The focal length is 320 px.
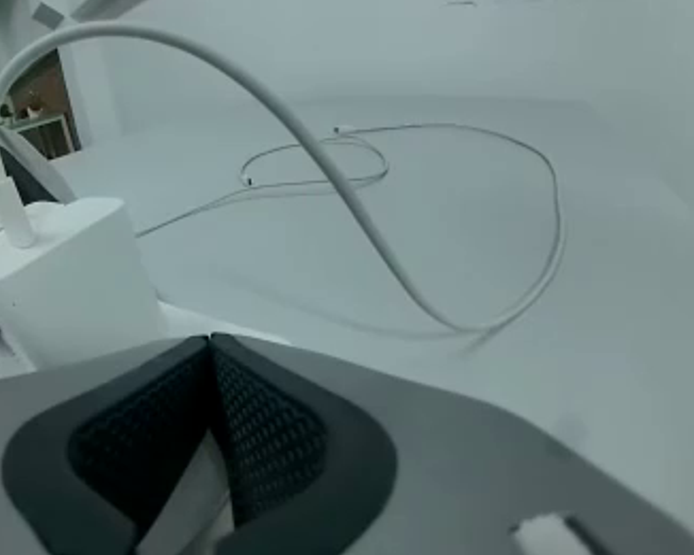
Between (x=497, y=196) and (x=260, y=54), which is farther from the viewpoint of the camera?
(x=260, y=54)

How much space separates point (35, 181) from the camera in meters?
0.11

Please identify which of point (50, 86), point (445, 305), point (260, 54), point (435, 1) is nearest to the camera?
point (445, 305)

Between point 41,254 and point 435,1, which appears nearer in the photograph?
point 41,254

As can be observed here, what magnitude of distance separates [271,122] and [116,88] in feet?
6.34

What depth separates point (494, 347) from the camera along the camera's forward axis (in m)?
0.17

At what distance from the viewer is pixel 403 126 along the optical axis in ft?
1.68

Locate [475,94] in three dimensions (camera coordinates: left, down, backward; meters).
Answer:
(-0.380, -0.457, -0.809)

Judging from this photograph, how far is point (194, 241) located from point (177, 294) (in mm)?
68

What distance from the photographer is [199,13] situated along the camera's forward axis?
3.138ft

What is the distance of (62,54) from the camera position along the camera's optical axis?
4.315ft

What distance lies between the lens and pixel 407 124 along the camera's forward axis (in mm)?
517

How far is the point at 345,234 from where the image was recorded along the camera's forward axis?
25.5 cm

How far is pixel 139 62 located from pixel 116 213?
2010 millimetres

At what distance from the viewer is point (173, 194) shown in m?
0.32

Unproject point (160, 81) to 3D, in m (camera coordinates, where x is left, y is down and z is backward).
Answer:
(0.962, -1.051, -1.306)

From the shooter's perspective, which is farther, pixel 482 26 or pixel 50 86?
pixel 50 86

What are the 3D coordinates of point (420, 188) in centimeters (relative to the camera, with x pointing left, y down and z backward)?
(-7.4, -8.3, -31.9)

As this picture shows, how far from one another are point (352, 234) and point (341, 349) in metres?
0.11

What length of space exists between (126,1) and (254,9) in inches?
41.54

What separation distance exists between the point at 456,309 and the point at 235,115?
73.1cm

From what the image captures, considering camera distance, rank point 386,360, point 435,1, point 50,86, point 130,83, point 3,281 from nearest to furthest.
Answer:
point 3,281 → point 386,360 → point 435,1 → point 130,83 → point 50,86

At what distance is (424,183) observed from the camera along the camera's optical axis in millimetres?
329
